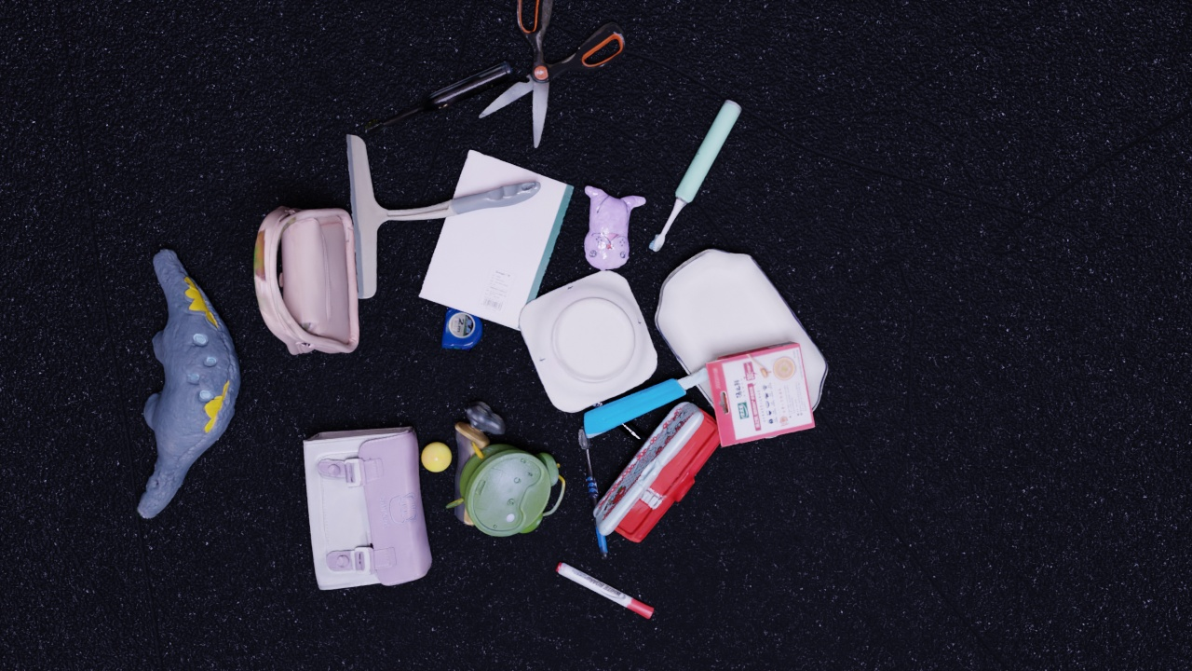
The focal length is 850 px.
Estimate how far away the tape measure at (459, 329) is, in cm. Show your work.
Opposite edges: (456, 309), (456, 349)
Real size across the view ≈ 5.4 cm
Apparent size = 349 - 309 = 40 px
Distance from the camera = focal length · real size / apparent size = 850 · 5.4 / 40 = 114.8 cm
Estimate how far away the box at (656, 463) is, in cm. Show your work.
Opposite edges: (706, 412), (609, 535)
Real size across the view ≈ 20.4 cm
Apparent size = √((706 - 609)² + (535 - 412)²) = 157 px
Distance from the camera = focal length · real size / apparent size = 850 · 20.4 / 157 = 110.4 cm
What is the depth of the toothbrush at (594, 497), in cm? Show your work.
Opposite edges: (581, 428), (605, 557)
Real size across the view ≈ 18.0 cm
Apparent size = √((605 - 581)² + (557 - 428)²) = 131 px
Distance from the camera = focal length · real size / apparent size = 850 · 18.0 / 131 = 116.8 cm
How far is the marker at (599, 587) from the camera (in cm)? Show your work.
Opposite edges: (556, 566), (653, 614)
Real size across the view ≈ 14.9 cm
Apparent size = √((653 - 556)² + (614 - 566)²) = 108 px
Distance from the camera = focal length · real size / apparent size = 850 · 14.9 / 108 = 117.3 cm
